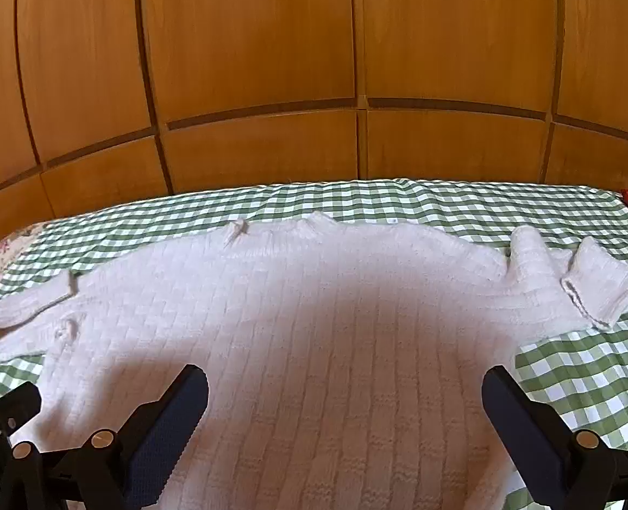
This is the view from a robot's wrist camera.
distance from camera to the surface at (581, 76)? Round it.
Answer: 0.45 metres
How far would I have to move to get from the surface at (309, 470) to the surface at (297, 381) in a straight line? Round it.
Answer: 0.08 metres
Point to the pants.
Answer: Pants not found
